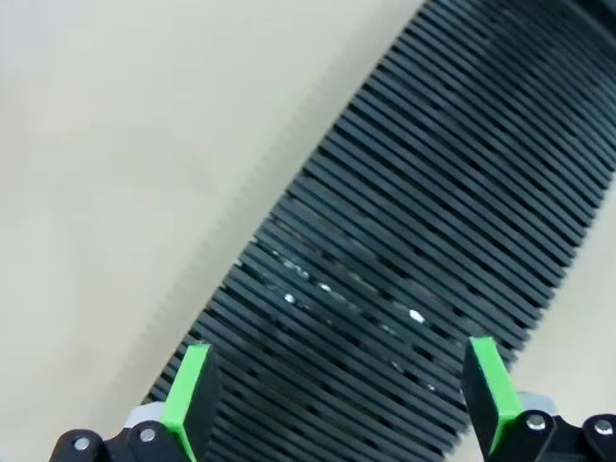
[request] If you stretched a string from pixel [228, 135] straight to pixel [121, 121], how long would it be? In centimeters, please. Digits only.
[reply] 7
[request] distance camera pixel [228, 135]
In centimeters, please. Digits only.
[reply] 27
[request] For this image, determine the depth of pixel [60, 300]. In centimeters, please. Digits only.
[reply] 27
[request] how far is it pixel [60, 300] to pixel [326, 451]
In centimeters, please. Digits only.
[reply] 19
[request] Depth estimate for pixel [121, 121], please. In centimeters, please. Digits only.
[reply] 27
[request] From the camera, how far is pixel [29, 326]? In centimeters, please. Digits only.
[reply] 26
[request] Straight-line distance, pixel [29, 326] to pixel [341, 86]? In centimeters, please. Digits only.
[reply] 26
